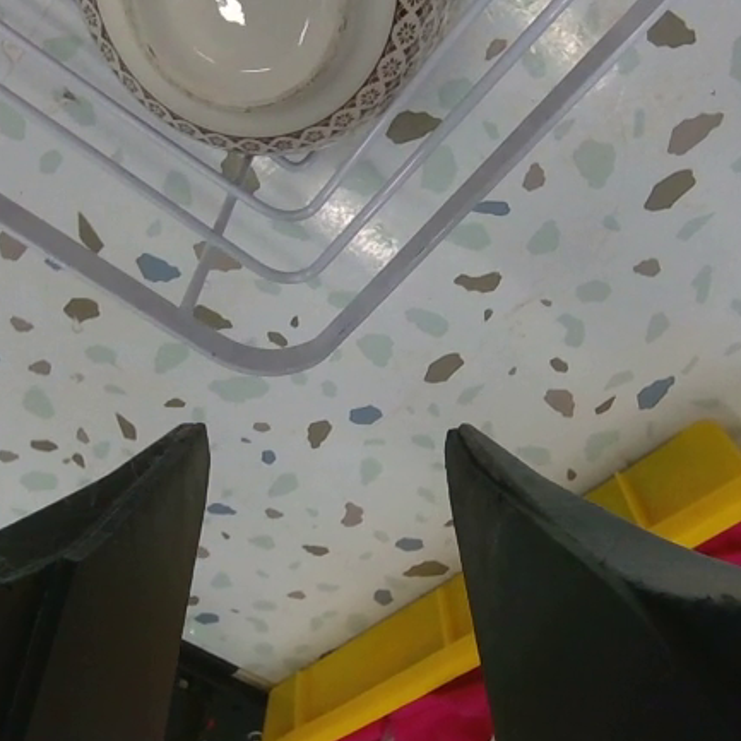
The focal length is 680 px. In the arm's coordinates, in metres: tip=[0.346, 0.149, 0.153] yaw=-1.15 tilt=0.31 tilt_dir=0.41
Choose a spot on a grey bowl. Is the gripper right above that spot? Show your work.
Grey bowl: at (235, 16)
Going straight down, the gripper lands at: (324, 361)
Gap right in the image ~ -0.021 m
Gap up in the image ~ 0.077 m
Image right, in the arm's axes = (cos(yaw), sin(yaw)) = (cos(-1.15), sin(-1.15)) = (0.408, -0.913)
Image up, in the arm's axes = (-sin(yaw), cos(yaw)) = (0.913, 0.408)
Move = gap right * image right + gap up * image up = -0.021 * (0.408, -0.913) + 0.077 * (0.913, 0.408) = (0.062, 0.051) m
Target = tip + move = (0.346, 0.149) + (0.062, 0.051) = (0.408, 0.200) m
Length of the move = sqrt(0.062**2 + 0.051**2) = 0.080 m
Lined up (within 0.02 m)? 0.080 >= 0.02, so no
